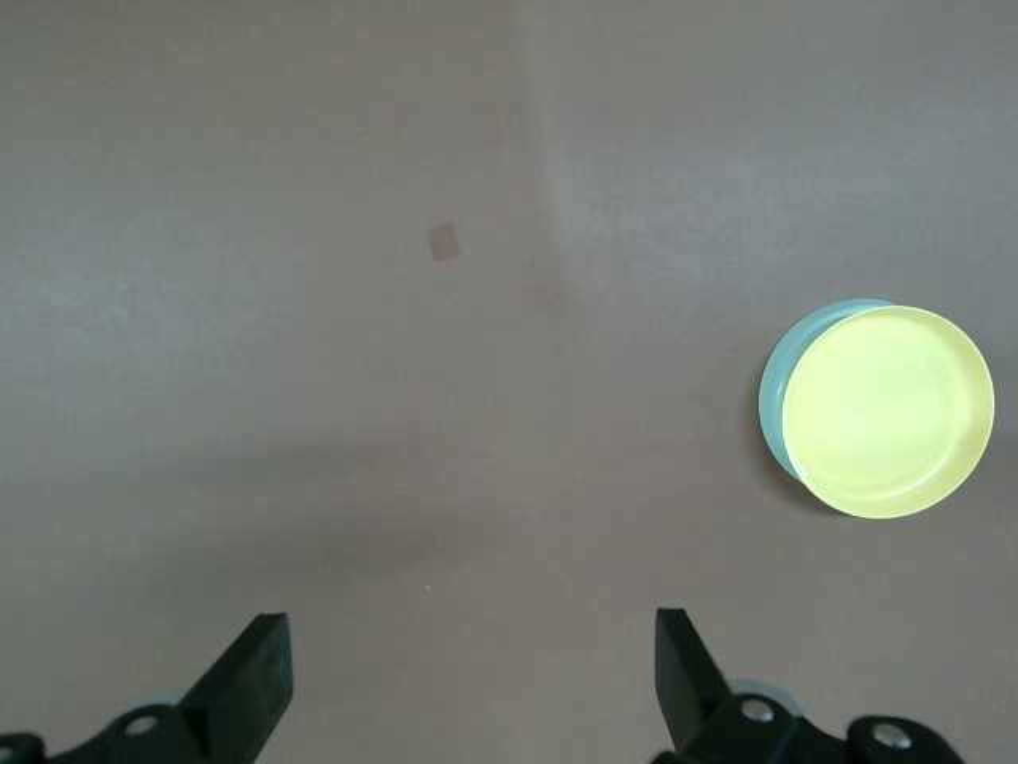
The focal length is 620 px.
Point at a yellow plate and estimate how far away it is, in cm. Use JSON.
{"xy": [888, 398], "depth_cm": 53.5}
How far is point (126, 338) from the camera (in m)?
0.557
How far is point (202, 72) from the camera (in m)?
0.530
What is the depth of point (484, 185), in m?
0.542
